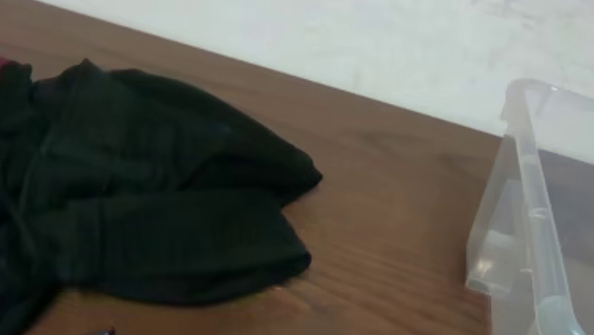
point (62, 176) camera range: 0.288 m
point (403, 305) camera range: 0.334 m
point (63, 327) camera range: 0.280 m
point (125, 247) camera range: 0.280 m
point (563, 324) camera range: 0.152 m
